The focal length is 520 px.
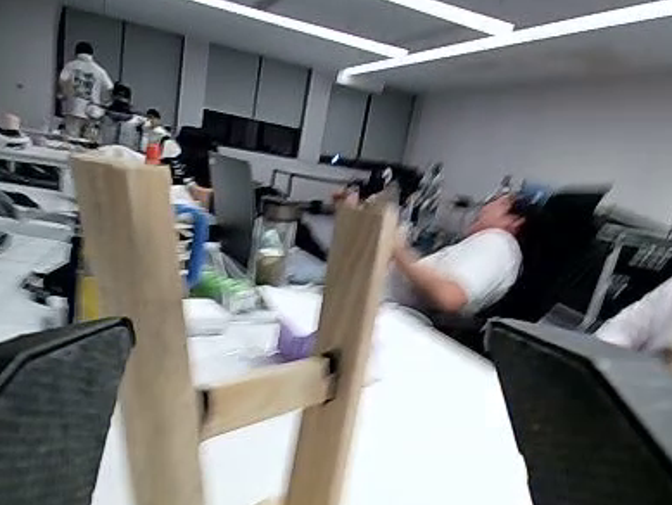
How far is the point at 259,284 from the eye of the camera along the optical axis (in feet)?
2.877

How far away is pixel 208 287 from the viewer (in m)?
0.803

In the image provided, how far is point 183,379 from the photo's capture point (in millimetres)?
193

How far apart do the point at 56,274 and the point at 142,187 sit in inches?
26.34

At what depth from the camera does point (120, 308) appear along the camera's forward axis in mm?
182

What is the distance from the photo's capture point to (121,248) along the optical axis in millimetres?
175

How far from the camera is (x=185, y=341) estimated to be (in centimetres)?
19.2

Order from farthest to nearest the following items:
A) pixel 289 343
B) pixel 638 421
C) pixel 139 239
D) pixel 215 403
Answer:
1. pixel 289 343
2. pixel 215 403
3. pixel 139 239
4. pixel 638 421

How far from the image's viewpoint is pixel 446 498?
1.414 ft

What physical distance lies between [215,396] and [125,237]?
89mm

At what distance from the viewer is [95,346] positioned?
0.079m

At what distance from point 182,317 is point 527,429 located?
0.456ft

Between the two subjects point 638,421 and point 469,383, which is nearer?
point 638,421

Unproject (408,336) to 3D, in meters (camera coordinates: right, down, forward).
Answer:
(0.122, 0.143, 0.881)

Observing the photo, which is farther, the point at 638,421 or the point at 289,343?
the point at 289,343

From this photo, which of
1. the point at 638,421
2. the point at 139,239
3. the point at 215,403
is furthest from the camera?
the point at 215,403

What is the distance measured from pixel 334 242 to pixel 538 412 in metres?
0.226

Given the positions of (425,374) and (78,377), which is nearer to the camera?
(78,377)

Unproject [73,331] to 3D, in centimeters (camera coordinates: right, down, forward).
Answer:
(-4.1, 1.2, 7.8)

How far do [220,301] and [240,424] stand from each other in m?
0.557

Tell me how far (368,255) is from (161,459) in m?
0.148

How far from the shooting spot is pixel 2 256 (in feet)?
2.902

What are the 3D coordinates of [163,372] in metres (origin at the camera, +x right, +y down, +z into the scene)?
(-0.064, 0.045, 0.187)
